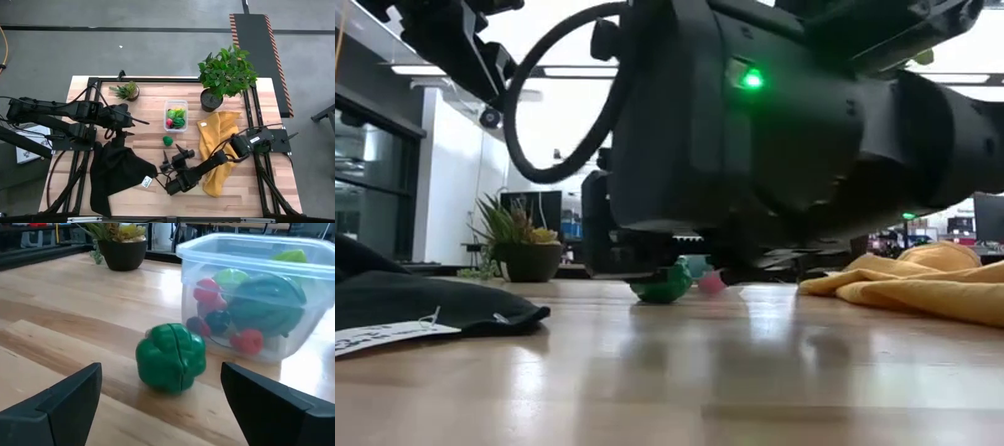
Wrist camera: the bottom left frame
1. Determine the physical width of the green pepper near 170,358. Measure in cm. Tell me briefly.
About 4.0 centimeters across.
